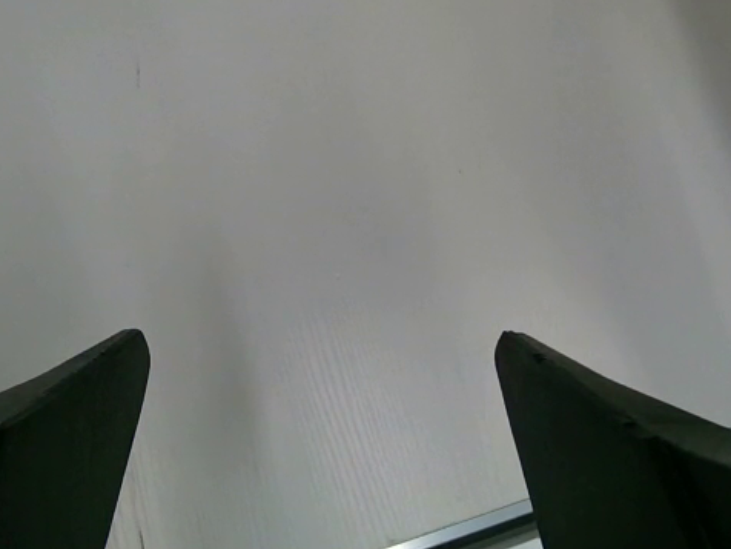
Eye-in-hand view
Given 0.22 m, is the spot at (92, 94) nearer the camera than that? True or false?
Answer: False
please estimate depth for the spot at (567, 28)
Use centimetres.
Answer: 45.0 cm
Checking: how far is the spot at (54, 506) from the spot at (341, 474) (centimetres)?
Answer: 27.5 cm
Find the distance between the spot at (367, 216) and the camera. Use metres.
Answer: 0.387 m
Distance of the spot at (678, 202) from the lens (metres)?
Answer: 0.447 m
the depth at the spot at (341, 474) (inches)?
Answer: 14.0 in
